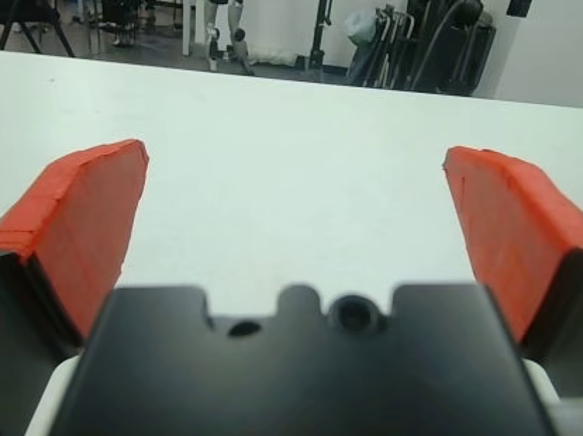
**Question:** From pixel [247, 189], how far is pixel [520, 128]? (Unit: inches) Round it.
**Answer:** 17 in

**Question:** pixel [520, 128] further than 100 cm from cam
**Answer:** no

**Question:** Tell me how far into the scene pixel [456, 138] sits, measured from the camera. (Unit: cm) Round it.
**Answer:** 50 cm

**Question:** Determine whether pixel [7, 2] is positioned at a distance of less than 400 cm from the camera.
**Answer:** yes

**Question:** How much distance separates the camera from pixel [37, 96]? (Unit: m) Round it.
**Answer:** 0.43 m

